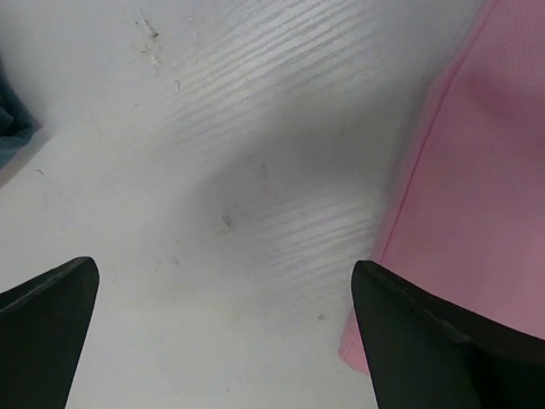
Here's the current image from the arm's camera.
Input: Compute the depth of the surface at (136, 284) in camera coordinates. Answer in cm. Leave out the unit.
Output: 23.0
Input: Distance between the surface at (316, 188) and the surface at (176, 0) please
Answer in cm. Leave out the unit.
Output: 9.4
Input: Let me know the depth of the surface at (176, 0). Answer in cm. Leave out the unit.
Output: 17.4
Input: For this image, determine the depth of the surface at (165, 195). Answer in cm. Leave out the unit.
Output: 20.6
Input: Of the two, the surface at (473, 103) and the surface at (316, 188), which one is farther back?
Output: surface at (316, 188)
